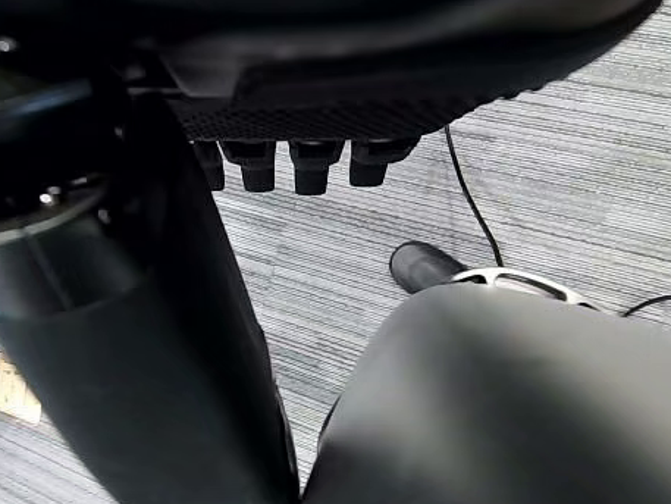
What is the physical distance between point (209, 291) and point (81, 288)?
17mm

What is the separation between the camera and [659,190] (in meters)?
0.573

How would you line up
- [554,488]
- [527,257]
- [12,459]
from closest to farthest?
1. [554,488]
2. [527,257]
3. [12,459]

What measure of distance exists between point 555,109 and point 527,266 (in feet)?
0.634

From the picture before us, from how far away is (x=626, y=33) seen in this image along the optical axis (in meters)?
0.074

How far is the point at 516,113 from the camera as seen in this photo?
595 millimetres

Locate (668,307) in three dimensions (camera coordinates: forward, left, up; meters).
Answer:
(0.574, -0.392, -0.068)

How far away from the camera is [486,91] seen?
0.075 m

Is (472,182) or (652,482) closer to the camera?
(652,482)

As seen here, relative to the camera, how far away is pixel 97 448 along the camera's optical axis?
61 mm

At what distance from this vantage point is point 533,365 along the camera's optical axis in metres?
0.108

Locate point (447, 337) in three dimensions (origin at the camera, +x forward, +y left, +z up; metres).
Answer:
(0.126, -0.030, -0.024)

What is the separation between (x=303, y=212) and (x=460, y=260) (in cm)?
22.4

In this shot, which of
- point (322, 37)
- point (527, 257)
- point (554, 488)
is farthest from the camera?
point (527, 257)

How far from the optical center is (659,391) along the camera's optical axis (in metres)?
0.105

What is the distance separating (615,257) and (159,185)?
2.090 feet

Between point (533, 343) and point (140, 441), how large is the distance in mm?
95

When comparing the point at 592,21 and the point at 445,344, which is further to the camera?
the point at 445,344

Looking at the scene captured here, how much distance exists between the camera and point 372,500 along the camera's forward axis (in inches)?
3.30

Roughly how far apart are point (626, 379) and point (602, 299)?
0.543 meters

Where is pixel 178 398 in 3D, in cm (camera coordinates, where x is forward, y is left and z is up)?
(6.0, 2.3, -2.1)

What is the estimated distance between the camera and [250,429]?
0.234 ft

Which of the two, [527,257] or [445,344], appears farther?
[527,257]
